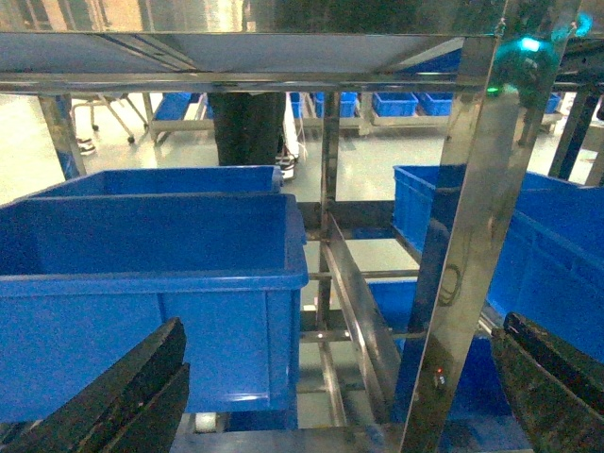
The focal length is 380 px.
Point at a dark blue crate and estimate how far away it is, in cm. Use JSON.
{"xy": [137, 179], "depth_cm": 95.8}
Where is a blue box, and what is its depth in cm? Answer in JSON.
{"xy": [91, 296], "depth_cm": 35.1}
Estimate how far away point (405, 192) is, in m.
0.96
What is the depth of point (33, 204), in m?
0.65
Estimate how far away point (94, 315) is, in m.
0.36
